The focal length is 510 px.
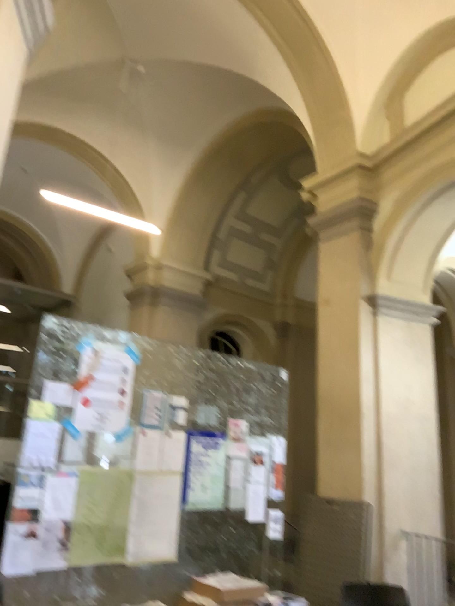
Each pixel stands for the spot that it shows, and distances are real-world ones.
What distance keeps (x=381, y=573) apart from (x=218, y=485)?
4.76 ft

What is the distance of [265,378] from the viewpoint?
15.8 ft

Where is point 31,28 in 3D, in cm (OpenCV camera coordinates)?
(-135, -187, 347)

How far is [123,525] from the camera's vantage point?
11.8ft

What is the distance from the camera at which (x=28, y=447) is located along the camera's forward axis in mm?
3305

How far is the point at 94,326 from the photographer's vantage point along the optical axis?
3.84 metres

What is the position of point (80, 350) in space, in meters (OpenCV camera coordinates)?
(-1.06, 0.35, 3.63)

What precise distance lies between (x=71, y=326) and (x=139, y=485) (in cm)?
128

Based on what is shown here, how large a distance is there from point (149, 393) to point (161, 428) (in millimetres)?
295

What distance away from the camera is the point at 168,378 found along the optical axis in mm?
4109

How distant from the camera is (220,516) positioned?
419cm

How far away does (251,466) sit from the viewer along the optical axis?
4.50 m

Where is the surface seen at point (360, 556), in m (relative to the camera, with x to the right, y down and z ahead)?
(0.89, 1.72, 3.43)

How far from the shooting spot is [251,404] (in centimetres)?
464

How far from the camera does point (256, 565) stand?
4.14 metres

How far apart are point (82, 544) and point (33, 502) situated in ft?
1.53
